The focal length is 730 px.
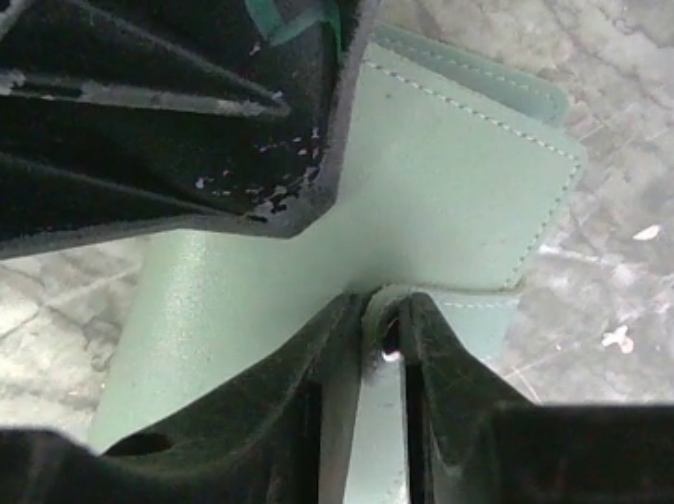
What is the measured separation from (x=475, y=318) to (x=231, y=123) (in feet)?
0.30

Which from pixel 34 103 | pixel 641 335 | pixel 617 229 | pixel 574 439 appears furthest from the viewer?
pixel 641 335

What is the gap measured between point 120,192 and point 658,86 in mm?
131

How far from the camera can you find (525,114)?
15.5 centimetres

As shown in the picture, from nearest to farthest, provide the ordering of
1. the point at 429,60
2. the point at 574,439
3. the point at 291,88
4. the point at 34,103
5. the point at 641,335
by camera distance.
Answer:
the point at 574,439
the point at 34,103
the point at 291,88
the point at 429,60
the point at 641,335

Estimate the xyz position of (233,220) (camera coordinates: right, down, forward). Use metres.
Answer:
(-0.016, -0.005, 0.114)

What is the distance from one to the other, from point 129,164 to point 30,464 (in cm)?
5.8

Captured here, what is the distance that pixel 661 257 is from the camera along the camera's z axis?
7.55 inches

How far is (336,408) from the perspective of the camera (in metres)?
0.13

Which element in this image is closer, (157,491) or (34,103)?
(157,491)

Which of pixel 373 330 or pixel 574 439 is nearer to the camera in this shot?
pixel 574 439

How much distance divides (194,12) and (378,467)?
0.436 feet

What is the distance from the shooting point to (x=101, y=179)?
0.09 metres

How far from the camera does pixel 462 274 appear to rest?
0.16 meters

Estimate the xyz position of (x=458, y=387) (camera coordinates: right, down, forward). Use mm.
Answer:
(15, 17, 91)

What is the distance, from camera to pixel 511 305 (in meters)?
0.17

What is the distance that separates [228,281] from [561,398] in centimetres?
11.0

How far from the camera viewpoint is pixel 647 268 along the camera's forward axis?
19.2cm

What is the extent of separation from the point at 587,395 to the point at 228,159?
149 millimetres

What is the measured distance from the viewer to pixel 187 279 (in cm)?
14.8

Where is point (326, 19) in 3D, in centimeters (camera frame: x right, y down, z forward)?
(-0.1, -2.7, 8.3)

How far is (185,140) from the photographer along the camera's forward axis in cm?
9.1

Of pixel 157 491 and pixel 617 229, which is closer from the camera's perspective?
pixel 157 491
